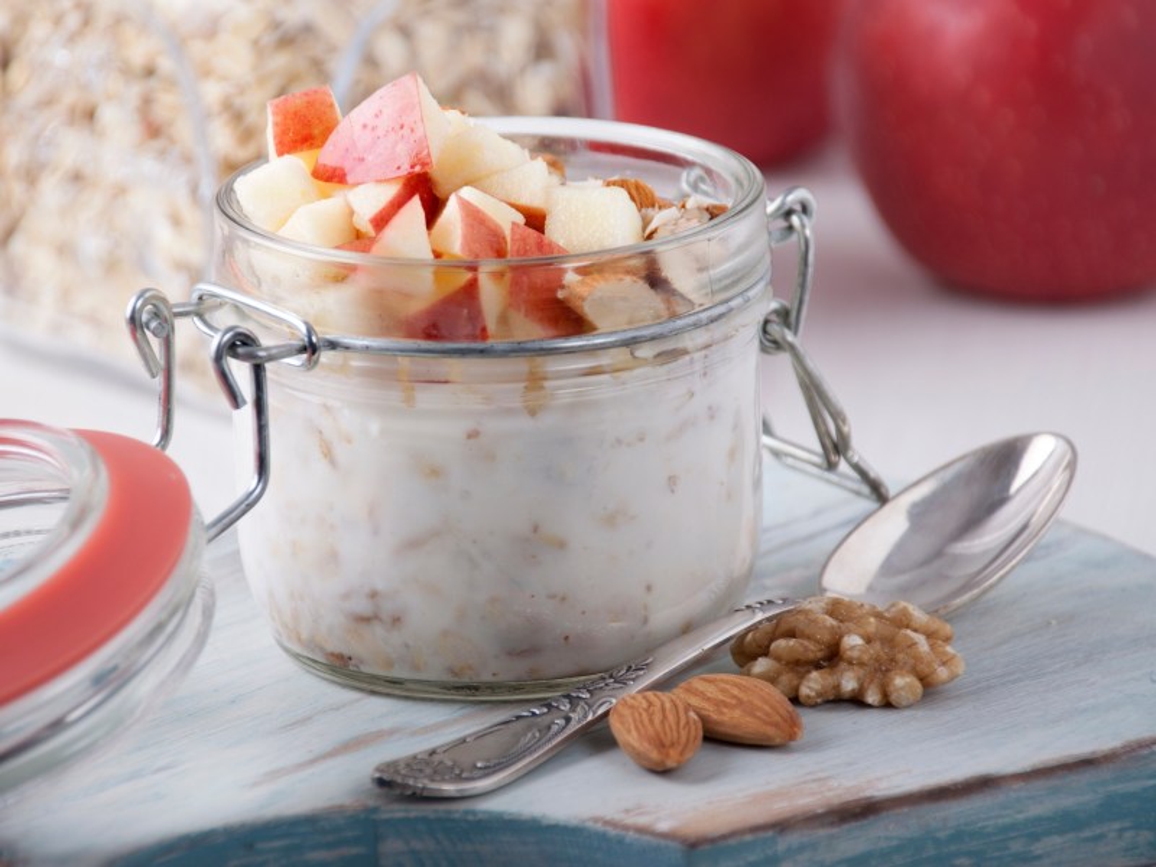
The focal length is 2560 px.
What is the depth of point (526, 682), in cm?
38.6
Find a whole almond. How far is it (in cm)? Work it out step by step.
Location: (742, 710)
Edge pixels: (675, 688), (802, 730)
Size in pixels = √((802 − 675)² + (730 − 688)²) = 134 px
Physical size ≈ 1.9 cm
Depth = focal length × physical size / size in pixels = 2560 × 1.9 / 134 = 36.3 cm
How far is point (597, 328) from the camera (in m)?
0.371
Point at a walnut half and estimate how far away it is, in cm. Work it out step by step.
Location: (850, 652)
Edge pixels: (731, 649), (963, 661)
Size in pixels = √((963 − 731)² + (661 − 649)²) = 232 px
Physical size ≈ 3.5 cm
Depth = focal length × physical size / size in pixels = 2560 × 3.5 / 232 = 38.6 cm
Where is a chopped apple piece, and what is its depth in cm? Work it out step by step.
Location: (386, 136)
Edge pixels: (314, 177), (438, 106)
Size in pixels = √((438 − 314)² + (177 − 106)²) = 143 px
Physical size ≈ 2.1 cm
Depth = focal length × physical size / size in pixels = 2560 × 2.1 / 143 = 37.6 cm
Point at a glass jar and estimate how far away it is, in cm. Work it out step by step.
Location: (512, 444)
Edge pixels: (265, 613), (768, 266)
Size in pixels = √((768 − 265)² + (613 − 266)²) = 611 px
Physical size ≈ 9.1 cm
Depth = focal length × physical size / size in pixels = 2560 × 9.1 / 611 = 38.1 cm
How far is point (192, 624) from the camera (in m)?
0.356
